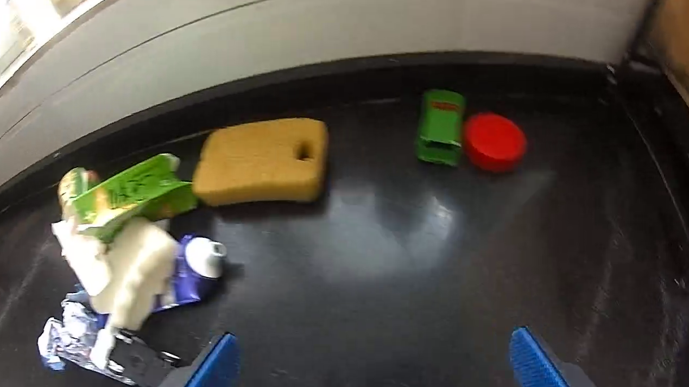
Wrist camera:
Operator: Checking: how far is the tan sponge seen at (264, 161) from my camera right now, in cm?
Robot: 23.2 cm
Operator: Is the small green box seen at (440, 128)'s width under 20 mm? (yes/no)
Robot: No
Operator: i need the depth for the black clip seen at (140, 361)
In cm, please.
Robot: 19.9 cm
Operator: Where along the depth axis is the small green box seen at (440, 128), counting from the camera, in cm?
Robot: 24.3 cm
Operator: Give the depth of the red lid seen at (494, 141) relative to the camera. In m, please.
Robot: 0.248 m
